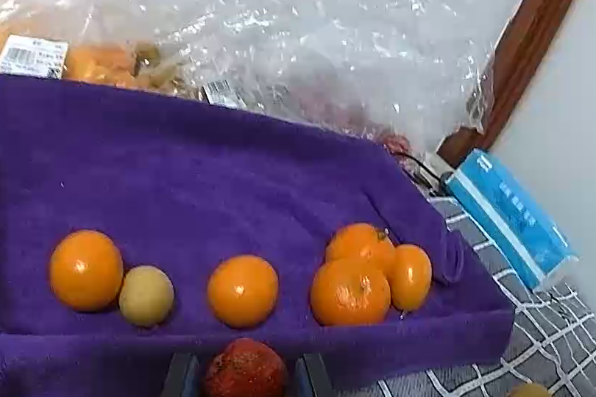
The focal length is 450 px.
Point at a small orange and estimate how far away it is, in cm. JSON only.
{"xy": [83, 263], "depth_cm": 16.6}
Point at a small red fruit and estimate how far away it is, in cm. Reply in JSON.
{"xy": [243, 386], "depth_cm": 11.4}
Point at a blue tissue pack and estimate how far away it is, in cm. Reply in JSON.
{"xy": [537, 250], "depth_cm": 37.2}
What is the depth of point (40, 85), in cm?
24.8
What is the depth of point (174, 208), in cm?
25.9
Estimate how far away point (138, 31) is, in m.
0.326
